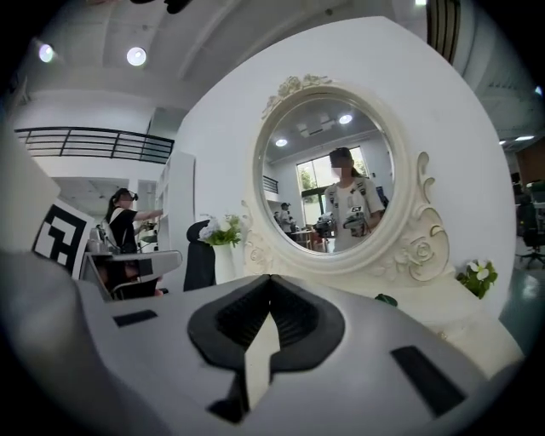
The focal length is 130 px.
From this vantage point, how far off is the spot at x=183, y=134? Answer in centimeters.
180.6cm
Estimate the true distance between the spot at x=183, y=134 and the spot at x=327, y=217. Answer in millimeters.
2669mm
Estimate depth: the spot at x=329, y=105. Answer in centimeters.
35.5cm
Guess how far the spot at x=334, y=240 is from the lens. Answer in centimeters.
35.5cm
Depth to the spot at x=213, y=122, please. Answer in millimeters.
903mm
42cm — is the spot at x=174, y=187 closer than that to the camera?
No
